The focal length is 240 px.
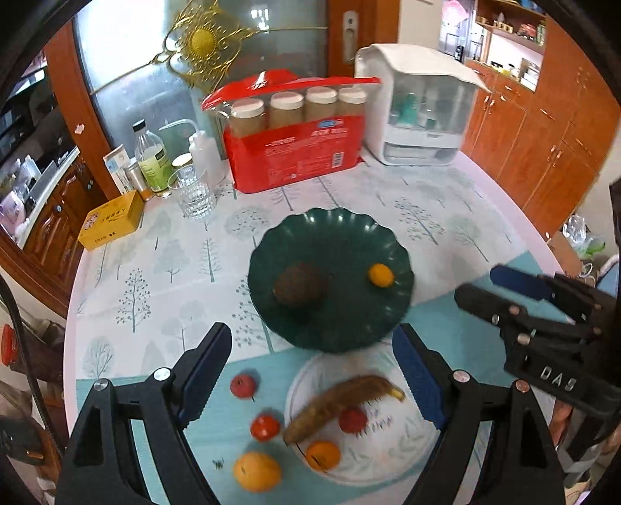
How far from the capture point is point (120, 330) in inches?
12.10

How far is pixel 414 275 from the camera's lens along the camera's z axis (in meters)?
0.36

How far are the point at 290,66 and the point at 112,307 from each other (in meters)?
0.67

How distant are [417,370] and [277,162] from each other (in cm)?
42.8

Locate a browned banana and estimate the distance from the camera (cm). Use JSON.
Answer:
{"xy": [342, 404], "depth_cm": 23.4}

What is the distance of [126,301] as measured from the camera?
339 mm

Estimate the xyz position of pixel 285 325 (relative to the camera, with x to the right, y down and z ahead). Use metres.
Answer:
(-0.030, 0.081, 0.303)

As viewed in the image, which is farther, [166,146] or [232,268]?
[166,146]

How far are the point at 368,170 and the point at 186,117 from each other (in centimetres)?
47.9

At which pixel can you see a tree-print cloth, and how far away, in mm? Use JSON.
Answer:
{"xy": [148, 272], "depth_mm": 373}

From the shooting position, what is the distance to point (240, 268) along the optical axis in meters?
0.38

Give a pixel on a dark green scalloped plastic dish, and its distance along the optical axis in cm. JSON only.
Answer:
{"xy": [330, 233], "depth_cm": 39.9}

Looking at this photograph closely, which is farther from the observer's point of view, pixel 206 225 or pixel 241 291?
pixel 206 225

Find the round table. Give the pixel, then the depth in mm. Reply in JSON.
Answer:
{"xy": [446, 218], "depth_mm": 433}

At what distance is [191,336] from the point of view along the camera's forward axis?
1.018 ft

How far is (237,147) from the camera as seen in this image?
36.8 cm

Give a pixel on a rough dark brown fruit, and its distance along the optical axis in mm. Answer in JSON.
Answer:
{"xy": [298, 286], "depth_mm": 289}

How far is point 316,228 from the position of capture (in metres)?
0.40

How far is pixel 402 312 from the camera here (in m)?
0.30

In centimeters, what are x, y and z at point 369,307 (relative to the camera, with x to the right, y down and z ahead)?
(8.6, 6.2, 32.9)

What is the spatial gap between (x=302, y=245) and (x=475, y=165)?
2.056ft

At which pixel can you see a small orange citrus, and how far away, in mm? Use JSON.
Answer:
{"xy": [380, 275], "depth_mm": 329}

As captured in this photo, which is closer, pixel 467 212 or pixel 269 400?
pixel 269 400
